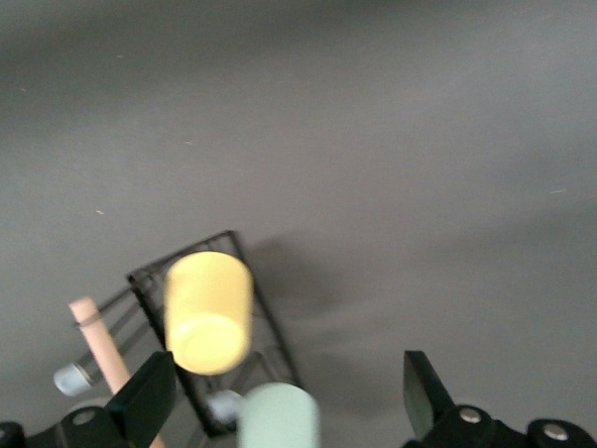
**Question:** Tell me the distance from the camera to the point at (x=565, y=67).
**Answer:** 38.0 cm

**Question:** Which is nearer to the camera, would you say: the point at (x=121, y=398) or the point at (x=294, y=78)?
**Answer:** the point at (x=121, y=398)

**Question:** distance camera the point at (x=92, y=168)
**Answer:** 43.1 cm

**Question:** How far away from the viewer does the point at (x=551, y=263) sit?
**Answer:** 41.7 cm

